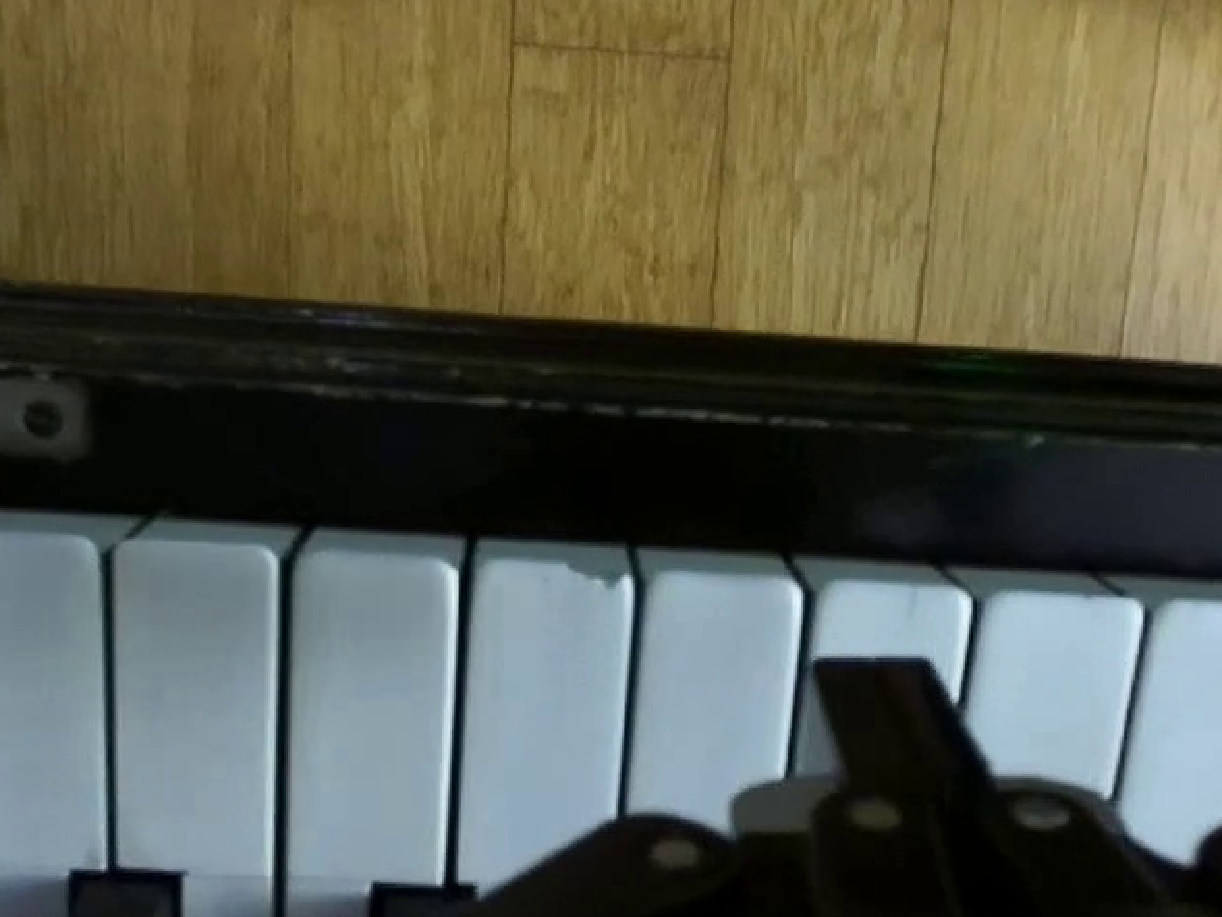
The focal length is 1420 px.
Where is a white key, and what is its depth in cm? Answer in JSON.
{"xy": [377, 580], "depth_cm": 18.6}
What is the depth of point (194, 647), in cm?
18.8
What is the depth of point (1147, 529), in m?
0.207
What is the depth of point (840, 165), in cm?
89.0
